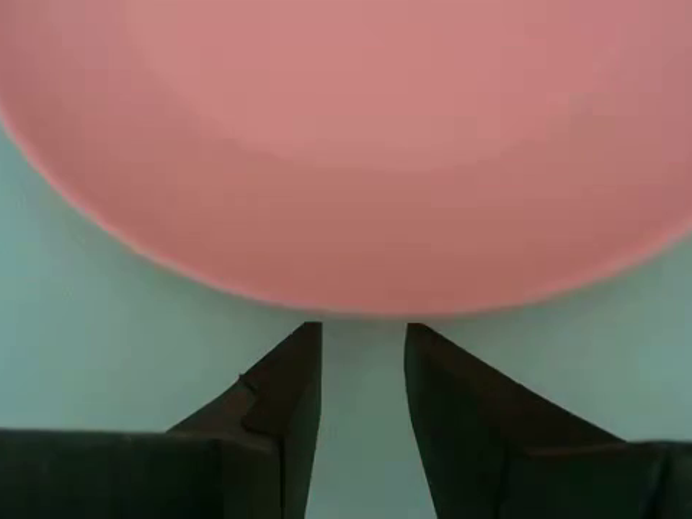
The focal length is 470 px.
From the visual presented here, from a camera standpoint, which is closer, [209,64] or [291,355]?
[291,355]

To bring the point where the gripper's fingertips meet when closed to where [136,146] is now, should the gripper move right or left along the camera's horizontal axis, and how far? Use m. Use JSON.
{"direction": "left", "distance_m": 0.060}

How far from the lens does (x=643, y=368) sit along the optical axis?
12.7cm

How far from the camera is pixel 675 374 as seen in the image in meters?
0.127

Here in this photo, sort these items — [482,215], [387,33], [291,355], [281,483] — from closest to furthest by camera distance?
1. [281,483]
2. [291,355]
3. [482,215]
4. [387,33]

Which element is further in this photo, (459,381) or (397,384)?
(397,384)

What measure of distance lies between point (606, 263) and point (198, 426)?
0.088 meters

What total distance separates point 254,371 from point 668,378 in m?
0.112

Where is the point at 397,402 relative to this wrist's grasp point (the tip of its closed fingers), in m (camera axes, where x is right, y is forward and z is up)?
(0.010, 0.019, -0.019)

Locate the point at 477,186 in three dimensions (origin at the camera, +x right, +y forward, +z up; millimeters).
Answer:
(34, 123, 19)

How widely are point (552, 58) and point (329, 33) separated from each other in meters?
0.065

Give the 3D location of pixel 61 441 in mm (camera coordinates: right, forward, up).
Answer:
(-22, 34, -14)

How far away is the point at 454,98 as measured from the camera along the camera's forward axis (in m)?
0.134

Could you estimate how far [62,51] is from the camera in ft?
0.420

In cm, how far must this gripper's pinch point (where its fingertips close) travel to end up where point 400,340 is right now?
2.4

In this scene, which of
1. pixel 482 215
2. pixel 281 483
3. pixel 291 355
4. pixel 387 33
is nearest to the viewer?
pixel 281 483

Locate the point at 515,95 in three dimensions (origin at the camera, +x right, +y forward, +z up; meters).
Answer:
(0.047, 0.133, 0.046)

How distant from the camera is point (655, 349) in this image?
12.8 cm

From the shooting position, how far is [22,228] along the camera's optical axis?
0.141m

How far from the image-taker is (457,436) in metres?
0.074

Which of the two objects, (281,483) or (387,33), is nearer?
(281,483)

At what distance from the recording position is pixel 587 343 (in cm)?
12.9

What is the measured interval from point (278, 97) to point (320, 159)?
0.025 metres

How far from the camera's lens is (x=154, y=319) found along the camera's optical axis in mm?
136

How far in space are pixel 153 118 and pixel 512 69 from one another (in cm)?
10.3

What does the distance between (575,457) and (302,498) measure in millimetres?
49

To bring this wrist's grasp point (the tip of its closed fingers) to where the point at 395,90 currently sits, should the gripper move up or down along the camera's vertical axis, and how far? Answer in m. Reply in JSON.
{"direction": "up", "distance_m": 0.069}
